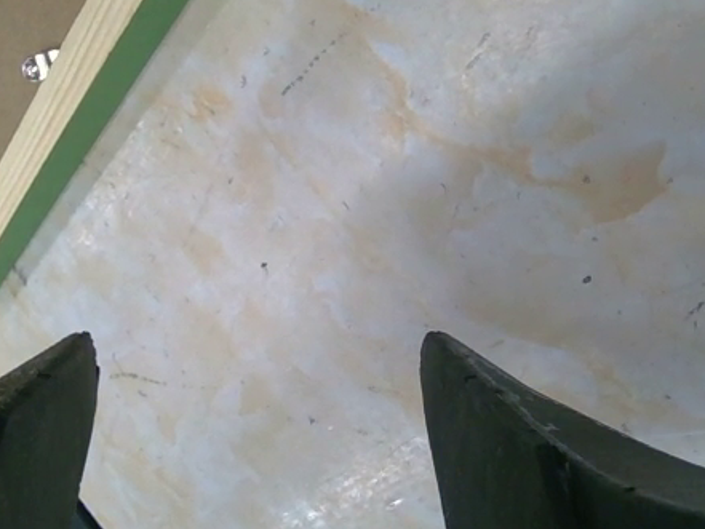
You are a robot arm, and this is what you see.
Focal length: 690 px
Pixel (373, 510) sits 23 centimeters from the camera.
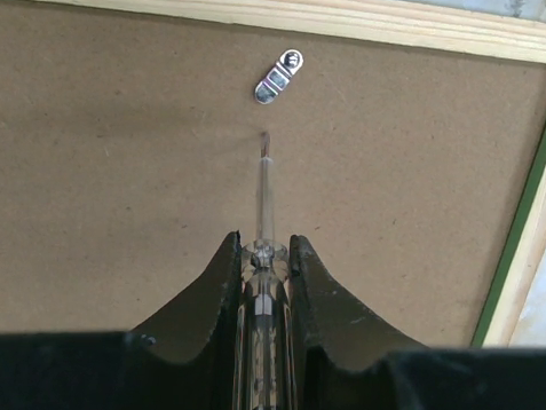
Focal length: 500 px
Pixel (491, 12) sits 20 centimeters from the camera.
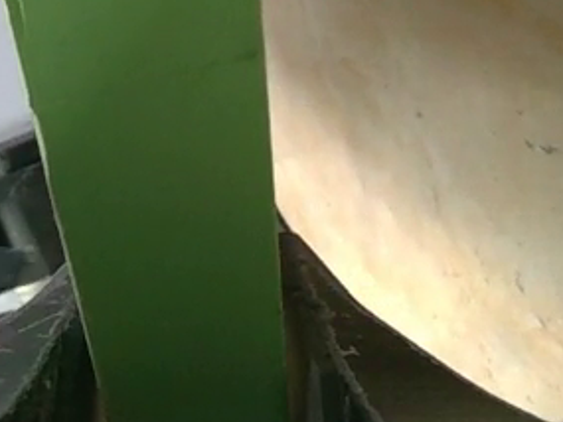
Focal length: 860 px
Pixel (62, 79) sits 8 centimeters from the camera.
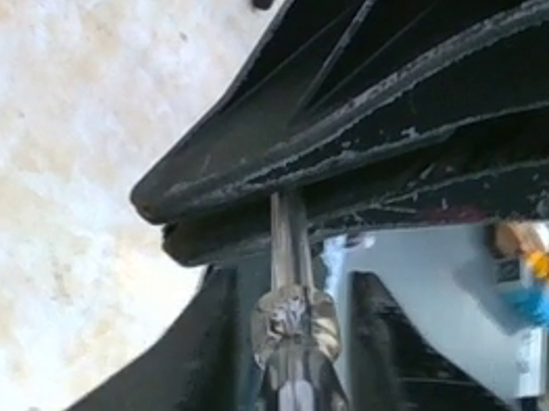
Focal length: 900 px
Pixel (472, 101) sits 15 centimeters from the camera.
